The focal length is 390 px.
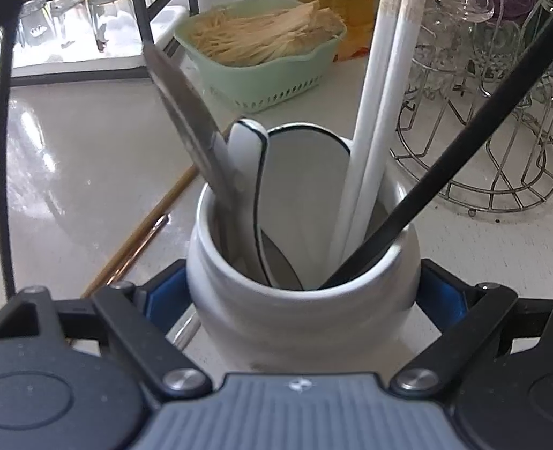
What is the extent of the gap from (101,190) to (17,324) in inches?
10.07

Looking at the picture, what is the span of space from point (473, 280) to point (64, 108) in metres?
0.434

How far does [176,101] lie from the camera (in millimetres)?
93

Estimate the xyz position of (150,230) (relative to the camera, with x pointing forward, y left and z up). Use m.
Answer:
(0.282, 0.092, -0.006)

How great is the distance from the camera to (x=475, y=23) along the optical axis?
0.229 m

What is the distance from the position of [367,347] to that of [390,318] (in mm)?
11

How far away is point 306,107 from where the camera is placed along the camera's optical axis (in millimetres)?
362

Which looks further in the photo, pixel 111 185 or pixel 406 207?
pixel 111 185

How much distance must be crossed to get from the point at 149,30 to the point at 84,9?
0.138 m

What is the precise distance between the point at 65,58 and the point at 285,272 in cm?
46.6

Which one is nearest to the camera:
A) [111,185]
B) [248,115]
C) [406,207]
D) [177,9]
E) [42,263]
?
[406,207]

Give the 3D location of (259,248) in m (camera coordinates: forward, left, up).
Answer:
(0.122, 0.005, -0.007)

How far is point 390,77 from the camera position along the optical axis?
0.110 meters

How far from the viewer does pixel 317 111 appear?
0.357 metres

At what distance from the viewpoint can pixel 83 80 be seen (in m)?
0.415

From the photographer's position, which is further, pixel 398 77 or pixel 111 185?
pixel 111 185

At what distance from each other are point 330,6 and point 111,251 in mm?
323

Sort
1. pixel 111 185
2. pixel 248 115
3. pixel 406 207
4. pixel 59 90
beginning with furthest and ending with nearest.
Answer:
pixel 59 90, pixel 248 115, pixel 111 185, pixel 406 207

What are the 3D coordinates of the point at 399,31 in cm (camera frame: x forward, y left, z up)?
(10.5, -3.7, 5.7)

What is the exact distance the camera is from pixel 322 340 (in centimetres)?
10.7

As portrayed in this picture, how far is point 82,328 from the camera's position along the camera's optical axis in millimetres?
87

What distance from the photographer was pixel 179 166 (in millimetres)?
323

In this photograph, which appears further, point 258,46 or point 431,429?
point 258,46
